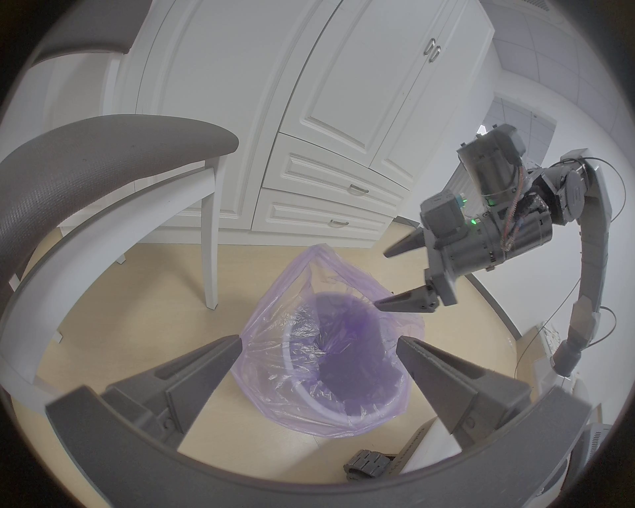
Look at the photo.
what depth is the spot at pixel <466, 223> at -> 13.2 centimetres
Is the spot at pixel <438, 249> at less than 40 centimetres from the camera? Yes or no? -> yes
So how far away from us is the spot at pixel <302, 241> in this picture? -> 81.1 centimetres
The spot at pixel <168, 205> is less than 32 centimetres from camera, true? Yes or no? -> yes
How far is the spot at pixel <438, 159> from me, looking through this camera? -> 155.4 centimetres
